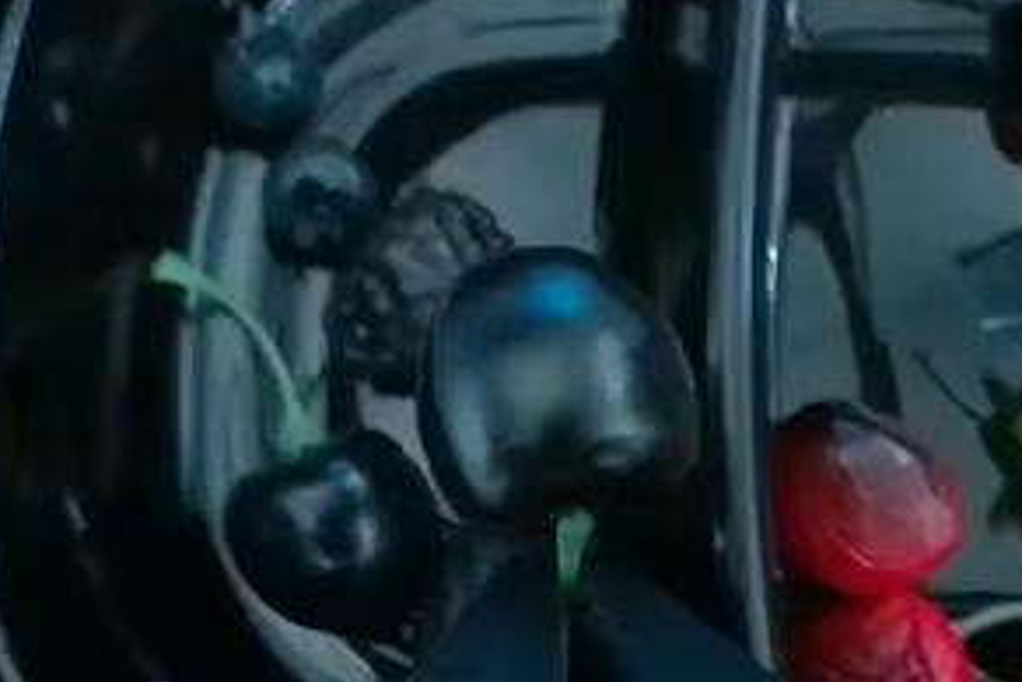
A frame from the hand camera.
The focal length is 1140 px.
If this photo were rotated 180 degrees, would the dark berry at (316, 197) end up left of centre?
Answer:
No
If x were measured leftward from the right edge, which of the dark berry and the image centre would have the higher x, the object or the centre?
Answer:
The object
